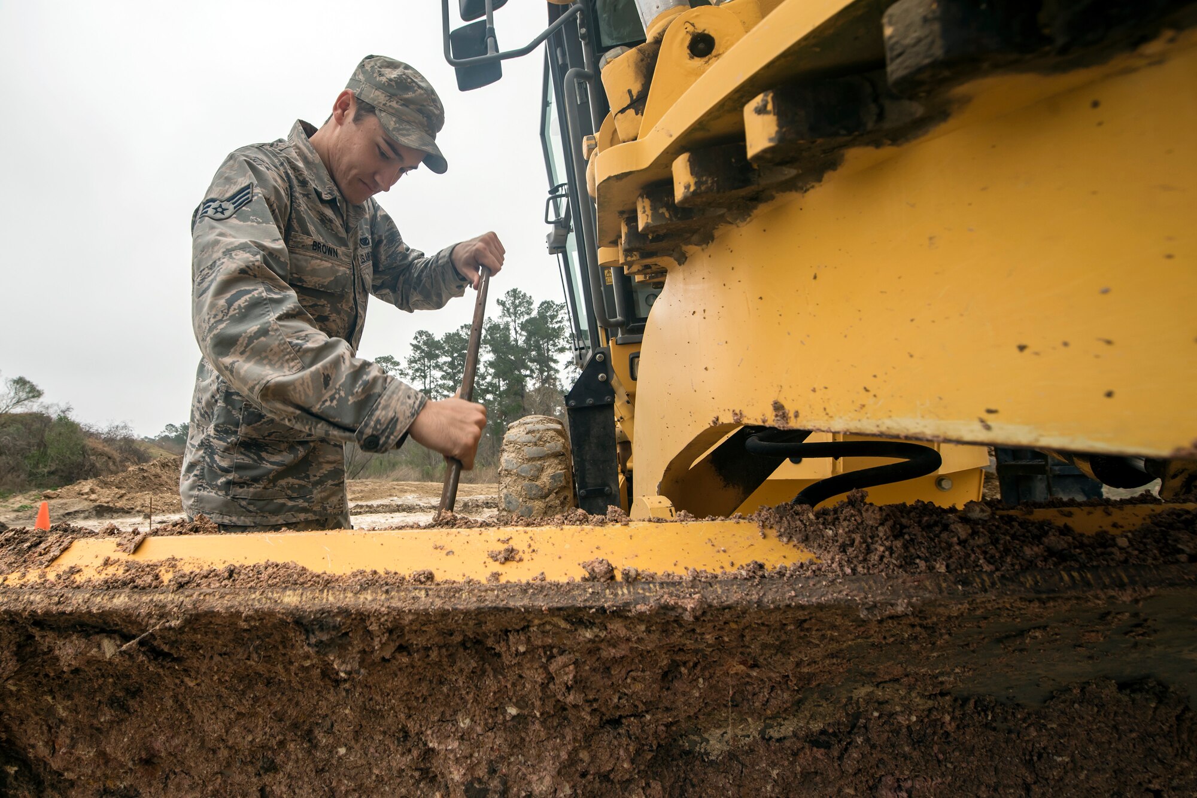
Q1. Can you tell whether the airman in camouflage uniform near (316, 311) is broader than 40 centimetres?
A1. yes

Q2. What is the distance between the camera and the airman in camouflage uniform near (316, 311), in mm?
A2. 1232 millimetres

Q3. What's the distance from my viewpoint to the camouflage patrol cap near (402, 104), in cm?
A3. 124 centimetres

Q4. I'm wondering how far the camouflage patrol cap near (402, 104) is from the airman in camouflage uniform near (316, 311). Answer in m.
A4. 0.39 metres

